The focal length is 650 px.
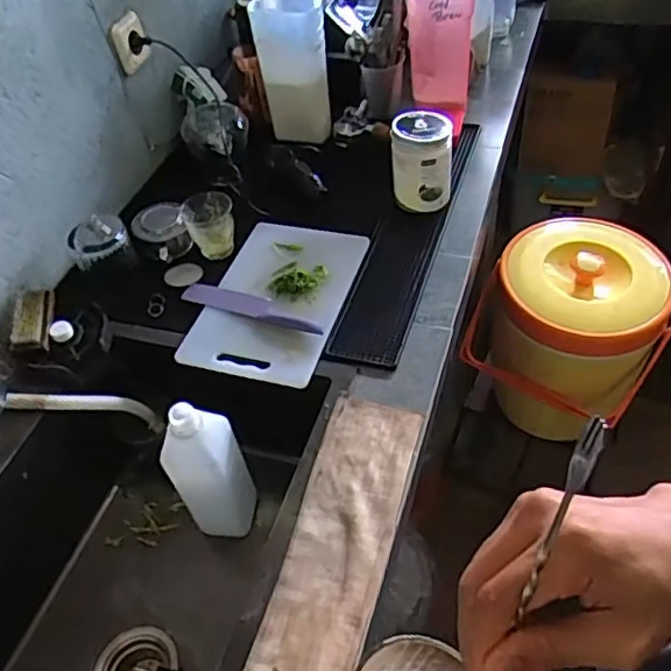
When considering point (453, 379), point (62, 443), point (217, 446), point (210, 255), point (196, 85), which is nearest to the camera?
point (217, 446)

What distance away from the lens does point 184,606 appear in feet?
3.38

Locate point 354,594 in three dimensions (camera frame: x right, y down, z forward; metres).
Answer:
(0.019, 0.254, 0.645)

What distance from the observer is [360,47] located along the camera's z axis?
1.13 meters

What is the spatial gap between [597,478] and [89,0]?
59.64 inches

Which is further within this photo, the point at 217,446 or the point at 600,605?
the point at 217,446

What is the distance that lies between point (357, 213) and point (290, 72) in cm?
29.3

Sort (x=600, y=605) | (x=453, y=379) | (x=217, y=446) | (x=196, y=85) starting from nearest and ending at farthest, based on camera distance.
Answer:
(x=600, y=605), (x=217, y=446), (x=196, y=85), (x=453, y=379)

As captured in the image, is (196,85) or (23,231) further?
(196,85)

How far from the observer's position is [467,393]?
141.4 centimetres

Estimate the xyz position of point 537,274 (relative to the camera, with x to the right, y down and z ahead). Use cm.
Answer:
(34.6, -10.5, 110.9)

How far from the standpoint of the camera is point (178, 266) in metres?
1.01

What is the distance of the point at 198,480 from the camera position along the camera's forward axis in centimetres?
80.7

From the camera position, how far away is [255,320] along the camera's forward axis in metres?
0.90

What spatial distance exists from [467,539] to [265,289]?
2.828ft

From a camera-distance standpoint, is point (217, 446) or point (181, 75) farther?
point (181, 75)

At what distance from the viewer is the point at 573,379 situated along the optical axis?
112.9 centimetres

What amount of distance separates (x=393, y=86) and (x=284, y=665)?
37.87 inches

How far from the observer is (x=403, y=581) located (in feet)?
3.86

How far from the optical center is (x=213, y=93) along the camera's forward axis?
109.2 cm

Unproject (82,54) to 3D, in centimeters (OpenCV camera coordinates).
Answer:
(-36.9, -41.0, 95.7)

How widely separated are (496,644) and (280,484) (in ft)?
2.38

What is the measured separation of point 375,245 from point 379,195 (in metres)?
0.12
